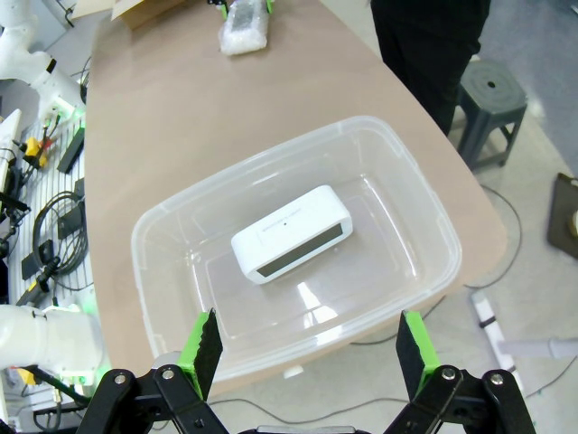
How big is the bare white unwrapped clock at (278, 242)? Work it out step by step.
Physical size ≈ 13.3 cm
Edges: (239, 265), (344, 205)
Apparent size = sqrt((344 - 239)^2 + (265 - 205)^2) = 121 px
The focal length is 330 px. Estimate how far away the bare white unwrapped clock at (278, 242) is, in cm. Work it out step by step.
Depth = focal length * physical size / apparent size = 330 * 13.3 / 121 = 36.3 cm
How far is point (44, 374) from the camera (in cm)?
46.8
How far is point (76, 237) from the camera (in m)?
0.70
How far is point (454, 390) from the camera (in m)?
0.08
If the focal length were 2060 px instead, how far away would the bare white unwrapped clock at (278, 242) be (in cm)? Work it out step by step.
Depth = focal length * physical size / apparent size = 2060 * 13.3 / 121 = 226.4 cm
